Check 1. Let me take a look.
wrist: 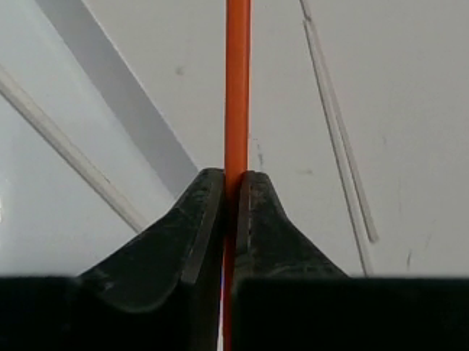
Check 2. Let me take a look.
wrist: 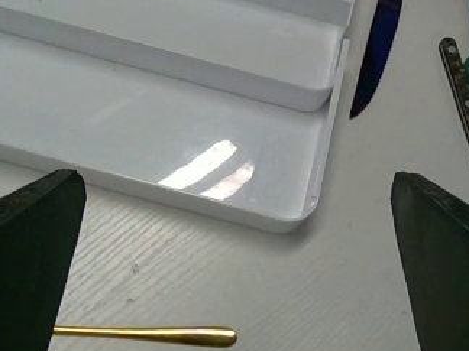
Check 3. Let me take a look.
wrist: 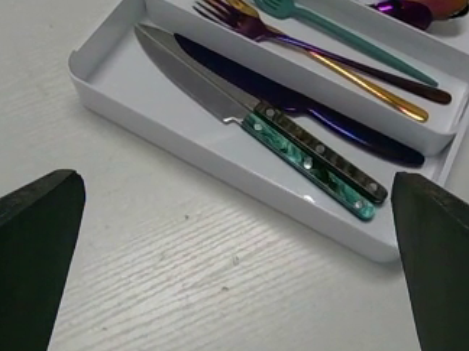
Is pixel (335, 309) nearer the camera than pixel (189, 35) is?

Yep.

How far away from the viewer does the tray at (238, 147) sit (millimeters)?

418

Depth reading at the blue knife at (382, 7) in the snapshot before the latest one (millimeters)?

439

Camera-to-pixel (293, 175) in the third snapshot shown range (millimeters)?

412

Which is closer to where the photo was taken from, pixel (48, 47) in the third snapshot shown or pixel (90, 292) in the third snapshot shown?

pixel (90, 292) in the third snapshot shown

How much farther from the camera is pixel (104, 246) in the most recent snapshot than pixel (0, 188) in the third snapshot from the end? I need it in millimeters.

149

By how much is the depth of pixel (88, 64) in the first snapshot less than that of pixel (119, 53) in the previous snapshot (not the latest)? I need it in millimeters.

129

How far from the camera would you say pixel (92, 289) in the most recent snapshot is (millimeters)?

381

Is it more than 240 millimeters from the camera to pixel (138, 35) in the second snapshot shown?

Yep.

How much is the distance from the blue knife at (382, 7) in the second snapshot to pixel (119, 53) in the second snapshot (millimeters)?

209

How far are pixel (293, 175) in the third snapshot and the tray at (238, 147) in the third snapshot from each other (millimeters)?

45

